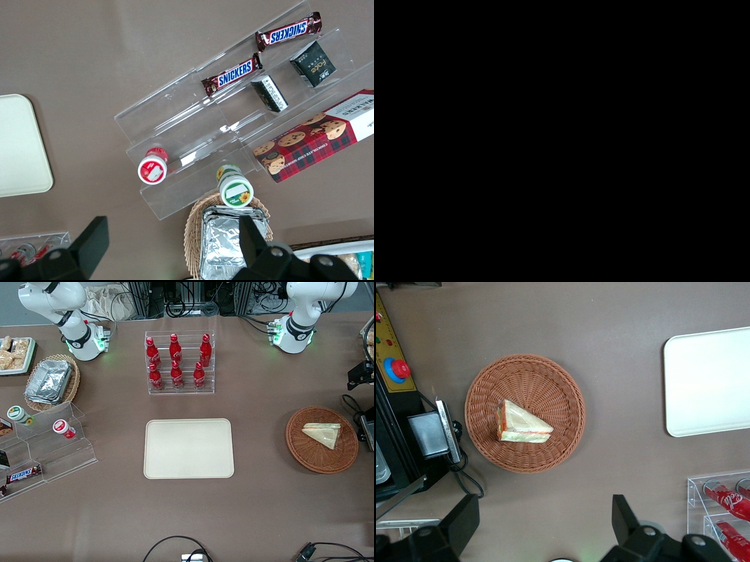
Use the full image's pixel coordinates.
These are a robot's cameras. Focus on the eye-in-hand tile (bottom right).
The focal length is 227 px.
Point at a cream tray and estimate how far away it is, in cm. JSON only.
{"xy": [709, 381], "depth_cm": 59.3}
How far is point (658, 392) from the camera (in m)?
0.60
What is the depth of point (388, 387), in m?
0.48
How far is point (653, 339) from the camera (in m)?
0.57
